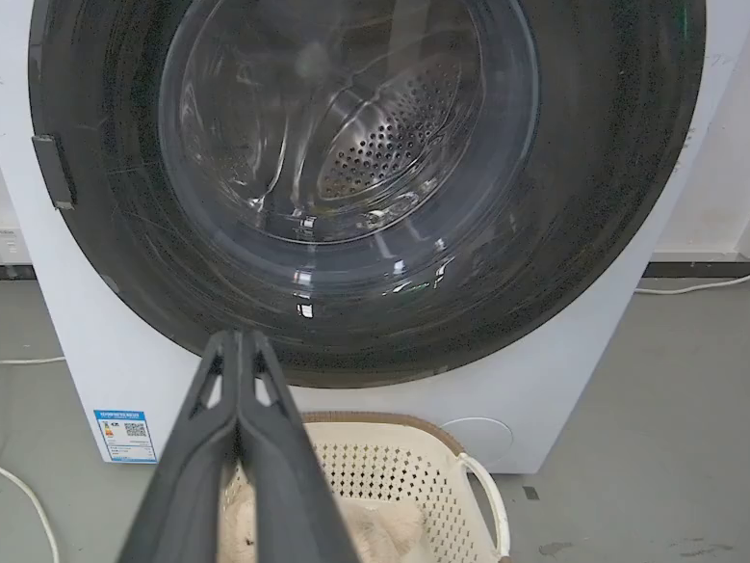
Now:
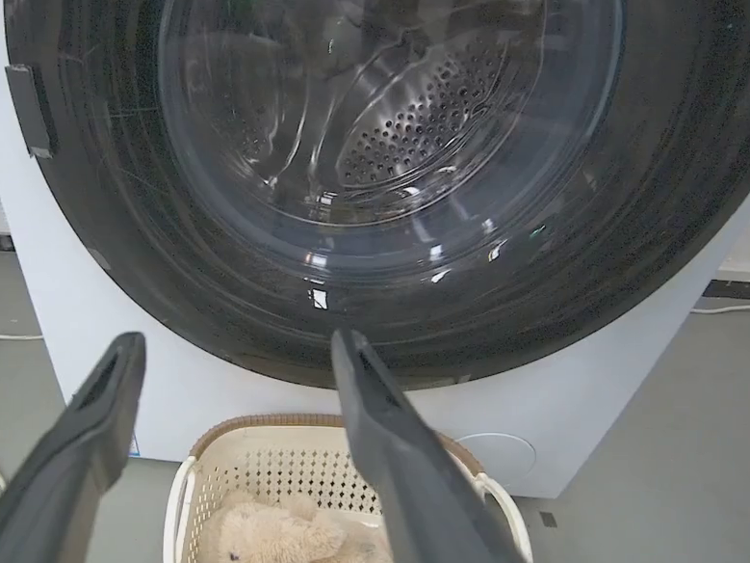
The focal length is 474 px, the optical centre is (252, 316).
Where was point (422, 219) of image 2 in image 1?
[387, 236]
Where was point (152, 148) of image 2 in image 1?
[157, 194]
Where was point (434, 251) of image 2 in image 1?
[397, 265]
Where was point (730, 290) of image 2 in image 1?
[694, 271]
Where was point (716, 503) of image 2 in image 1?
[684, 468]
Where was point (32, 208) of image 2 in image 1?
[53, 247]
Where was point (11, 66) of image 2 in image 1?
[36, 136]
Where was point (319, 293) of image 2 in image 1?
[306, 306]
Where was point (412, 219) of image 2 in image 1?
[380, 236]
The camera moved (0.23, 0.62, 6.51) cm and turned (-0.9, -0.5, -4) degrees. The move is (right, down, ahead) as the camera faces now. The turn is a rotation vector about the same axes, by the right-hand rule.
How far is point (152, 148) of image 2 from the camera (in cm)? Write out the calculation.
Match in image 1: (157, 194)
Lens distortion: small
Without the rotation = (157, 194) rotated by (0.9, 0.5, 4) degrees = (170, 180)
Parallax in y = 180 - 148 = 32 px
Pixels from centre = 180 - 316 = -136 px
Depth = (focal length · move down - pixels from centre · move ahead) / parallax = (474 · 0.62 - (-136) · 6.51) / 32 = (293.88 - (-885.36)) / 32 = 1179.24 / 32 = 36.9 cm
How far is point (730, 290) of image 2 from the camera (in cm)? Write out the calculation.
Match in image 1: (694, 271)
Lens distortion: too large to triangulate
Estimated depth ≈ 95.0 cm
